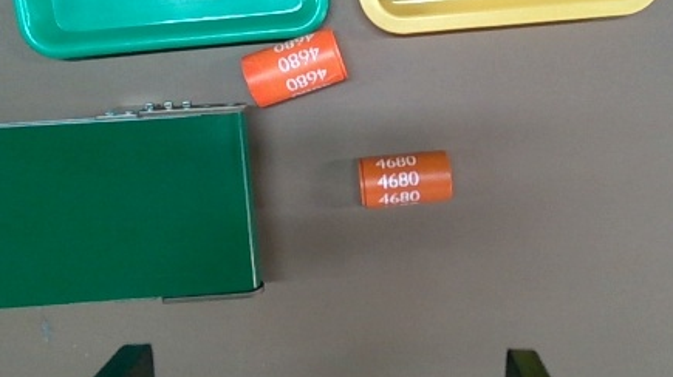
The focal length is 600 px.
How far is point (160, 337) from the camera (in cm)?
57.6
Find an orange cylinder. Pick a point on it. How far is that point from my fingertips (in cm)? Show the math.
Where the fingertips would meet: at (335, 363), depth ~ 16.4 cm
Orange cylinder: at (418, 178), depth ~ 51.8 cm
Forward = object depth - fingertip depth = 51.8 - 16.4 = 35.4 cm
Right of the fingertips ~ 4.8 cm
Down from the fingertips ~ -3.2 cm
Distance = sqrt(forward**2 + right**2 + down**2) = sqrt(35.4**2 + 4.8**2 + (-3.2)**2) = 35.9 cm
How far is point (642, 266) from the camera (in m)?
0.593
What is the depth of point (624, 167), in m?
0.570
